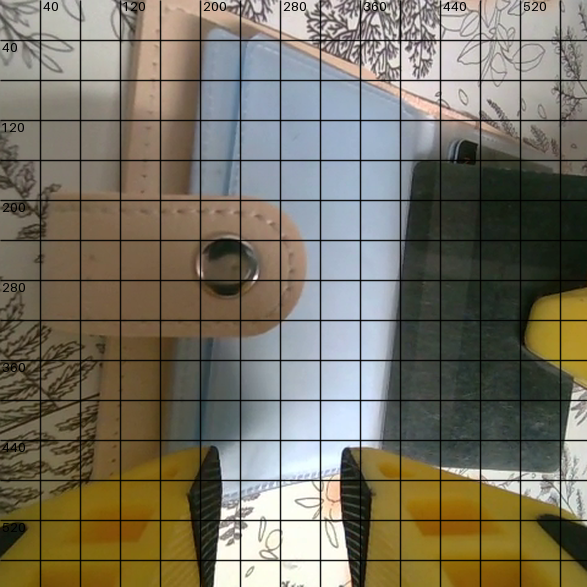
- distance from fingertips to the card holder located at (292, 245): 4.6 cm
